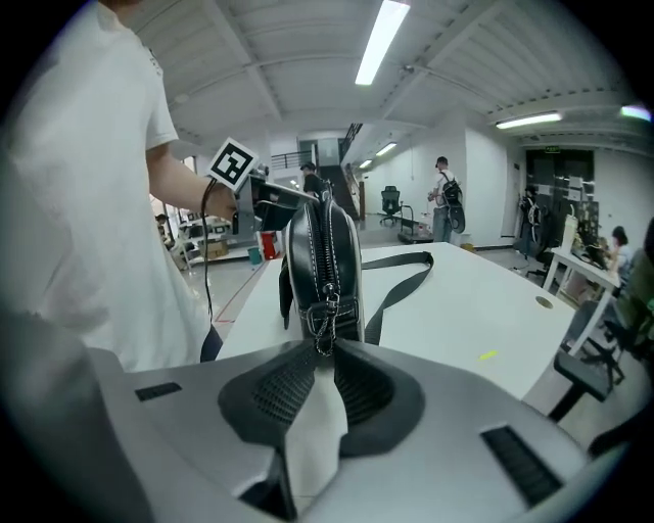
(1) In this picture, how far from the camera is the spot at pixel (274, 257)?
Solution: I'd estimate 294.0 centimeters.
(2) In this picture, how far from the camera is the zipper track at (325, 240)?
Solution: I'd estimate 12.5 centimeters.
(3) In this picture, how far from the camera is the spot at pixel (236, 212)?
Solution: I'd estimate 24.3 centimeters.
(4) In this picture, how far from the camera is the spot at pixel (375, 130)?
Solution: I'd estimate 305.9 centimeters.
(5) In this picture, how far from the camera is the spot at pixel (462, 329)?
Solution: I'd estimate 20.0 centimeters.
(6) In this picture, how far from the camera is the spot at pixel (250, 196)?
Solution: I'd estimate 22.0 centimeters.
